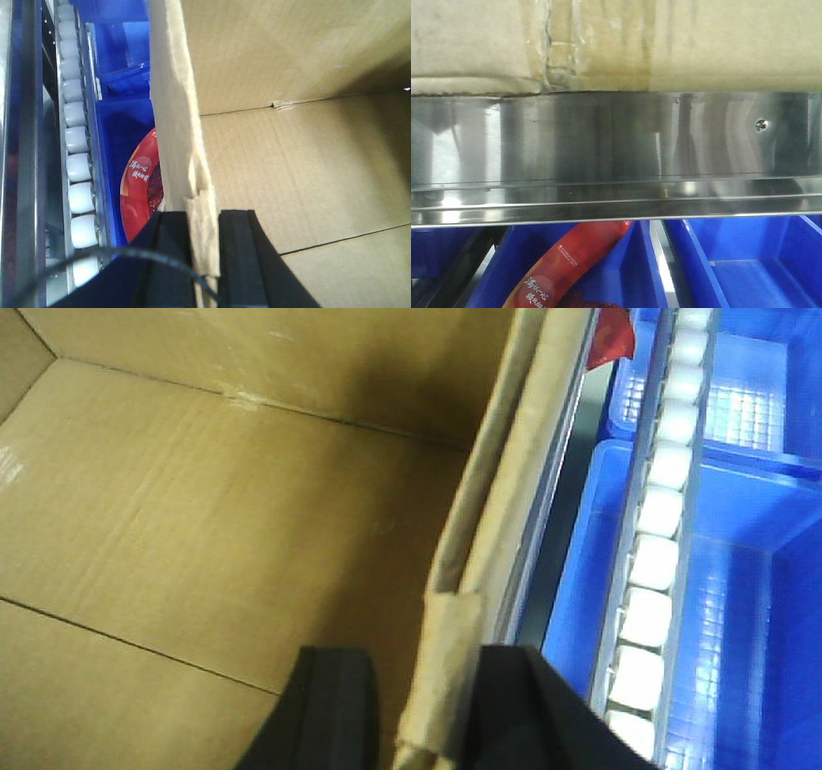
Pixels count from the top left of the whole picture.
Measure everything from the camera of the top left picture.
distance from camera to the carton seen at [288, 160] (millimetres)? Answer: Approx. 331 millimetres.
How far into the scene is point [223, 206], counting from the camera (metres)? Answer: Approx. 0.293 metres.
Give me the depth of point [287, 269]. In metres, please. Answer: Approx. 0.079 metres.
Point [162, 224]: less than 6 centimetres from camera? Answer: Nope.
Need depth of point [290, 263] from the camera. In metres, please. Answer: Approx. 0.290 metres.
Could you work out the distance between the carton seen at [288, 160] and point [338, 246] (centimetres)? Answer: Approx. 9.2 centimetres.
